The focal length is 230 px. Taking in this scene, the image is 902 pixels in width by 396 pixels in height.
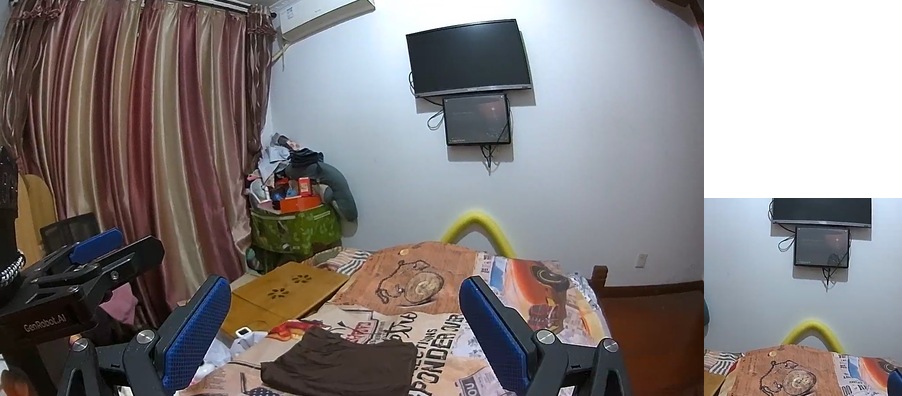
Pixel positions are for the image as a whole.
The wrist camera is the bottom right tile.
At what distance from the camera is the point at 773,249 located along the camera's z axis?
1.72m

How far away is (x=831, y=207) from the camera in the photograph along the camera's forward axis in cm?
158.6

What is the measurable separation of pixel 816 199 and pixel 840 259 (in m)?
0.47

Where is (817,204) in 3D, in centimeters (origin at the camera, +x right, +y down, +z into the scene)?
(10.8, -66.7, 158.9)

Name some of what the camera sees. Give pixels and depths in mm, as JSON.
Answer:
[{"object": "TV", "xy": [822, 198], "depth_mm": 1581}]

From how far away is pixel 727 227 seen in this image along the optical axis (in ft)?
5.63

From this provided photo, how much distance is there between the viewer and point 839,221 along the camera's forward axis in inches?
62.83

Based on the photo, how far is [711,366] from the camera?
105.2cm

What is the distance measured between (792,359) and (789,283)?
2.825 ft

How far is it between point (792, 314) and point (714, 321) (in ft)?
2.16

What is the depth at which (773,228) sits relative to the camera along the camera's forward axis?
5.583 ft

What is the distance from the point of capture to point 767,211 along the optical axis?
168.6cm

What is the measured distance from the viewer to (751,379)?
848mm

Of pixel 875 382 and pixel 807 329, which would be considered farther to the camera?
pixel 807 329

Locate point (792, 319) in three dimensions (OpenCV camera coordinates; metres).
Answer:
(-0.083, 0.176, 1.784)

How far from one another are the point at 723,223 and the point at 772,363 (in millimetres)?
1267
